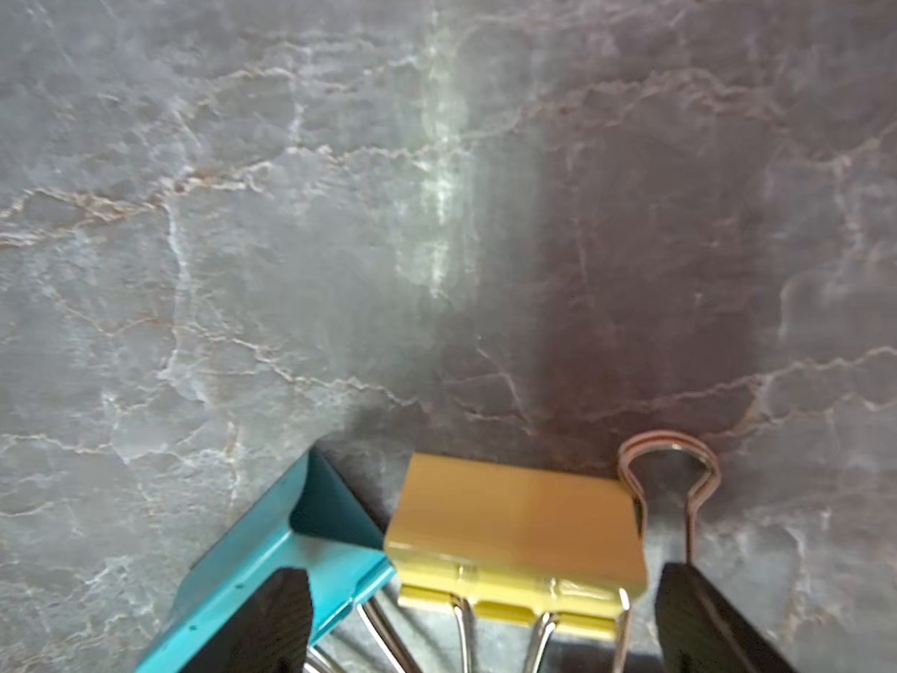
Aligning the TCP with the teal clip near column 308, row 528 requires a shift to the left.
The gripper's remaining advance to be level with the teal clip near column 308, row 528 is 0.5 in.
